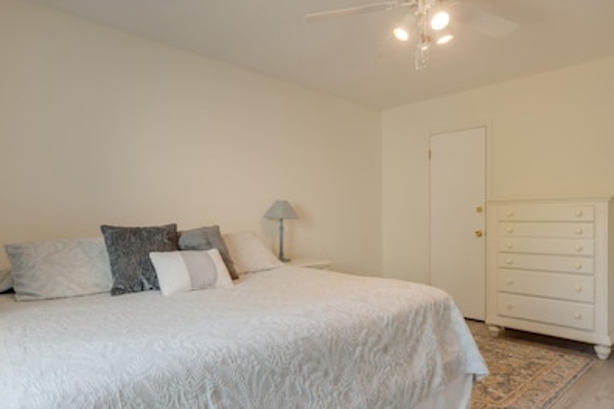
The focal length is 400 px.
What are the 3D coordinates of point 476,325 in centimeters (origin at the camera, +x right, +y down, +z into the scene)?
(161, 118, 390)

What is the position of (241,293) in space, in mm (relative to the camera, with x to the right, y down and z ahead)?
(-340, 455, 1991)

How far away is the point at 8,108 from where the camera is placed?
224 cm

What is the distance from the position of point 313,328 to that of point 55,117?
2.14 metres

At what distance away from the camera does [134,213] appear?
2.73 meters

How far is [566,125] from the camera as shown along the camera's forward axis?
3576 mm

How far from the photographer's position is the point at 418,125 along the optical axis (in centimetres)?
453

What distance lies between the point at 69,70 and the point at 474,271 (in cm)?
387

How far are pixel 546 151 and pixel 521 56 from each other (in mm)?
894

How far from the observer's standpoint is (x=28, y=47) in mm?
2333

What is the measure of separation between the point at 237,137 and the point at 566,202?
2.64 meters

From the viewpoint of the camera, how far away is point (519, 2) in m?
2.47

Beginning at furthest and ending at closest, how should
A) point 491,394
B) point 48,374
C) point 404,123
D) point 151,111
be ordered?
point 404,123 → point 151,111 → point 491,394 → point 48,374

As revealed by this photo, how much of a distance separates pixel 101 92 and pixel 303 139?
6.20ft

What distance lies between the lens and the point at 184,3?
2.37m

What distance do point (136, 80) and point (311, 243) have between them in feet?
7.06

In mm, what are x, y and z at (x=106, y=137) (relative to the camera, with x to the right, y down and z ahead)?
(-1357, -445, 2619)

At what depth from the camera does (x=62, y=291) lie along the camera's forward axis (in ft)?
6.24

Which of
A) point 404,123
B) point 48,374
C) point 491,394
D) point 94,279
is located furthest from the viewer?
point 404,123

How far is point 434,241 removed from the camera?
438 centimetres

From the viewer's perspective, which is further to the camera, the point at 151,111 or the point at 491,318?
the point at 491,318

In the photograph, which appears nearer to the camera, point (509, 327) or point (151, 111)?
point (151, 111)

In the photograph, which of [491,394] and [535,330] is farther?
[535,330]
